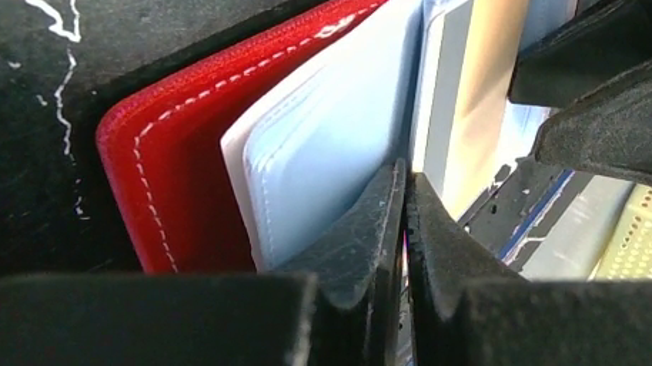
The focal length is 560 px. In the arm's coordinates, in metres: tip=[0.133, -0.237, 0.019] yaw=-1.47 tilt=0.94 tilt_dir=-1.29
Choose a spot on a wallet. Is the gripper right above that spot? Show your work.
Wallet: at (159, 138)
Going straight down, the gripper lands at: (380, 168)
Offset right in the picture ≈ -0.054 m
Offset up in the picture ≈ 0.056 m
Picture right, in the arm's axes = (cos(yaw), sin(yaw)) = (cos(-1.47), sin(-1.47)) = (0.101, -0.995)
Picture up, in the arm's axes = (-sin(yaw), cos(yaw)) = (0.995, 0.101)
Move = offset right × picture right + offset up × picture up = -0.054 × (0.101, -0.995) + 0.056 × (0.995, 0.101) = (0.050, 0.059) m
Target = tip + move = (0.133, -0.237) + (0.050, 0.059) = (0.183, -0.178) m
Distance to move = √(0.050² + 0.059²) = 0.077 m
Lined up (within 0.02 m)? 0.077 ≥ 0.02, so no
